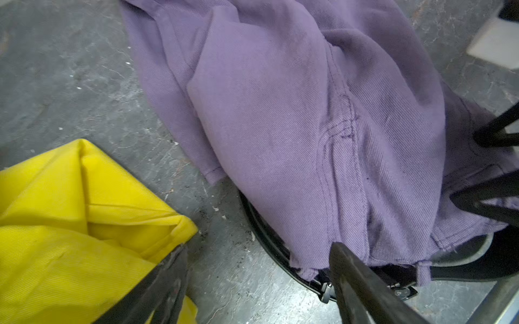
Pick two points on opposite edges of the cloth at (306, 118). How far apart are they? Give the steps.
Physical span ≈ 24.0 cm
Endpoints: (233, 181), (412, 28)
Span in pixels = √((412 − 233)² + (181 − 28)²) = 235 px
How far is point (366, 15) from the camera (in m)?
0.214
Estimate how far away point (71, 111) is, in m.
0.246
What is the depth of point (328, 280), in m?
0.166
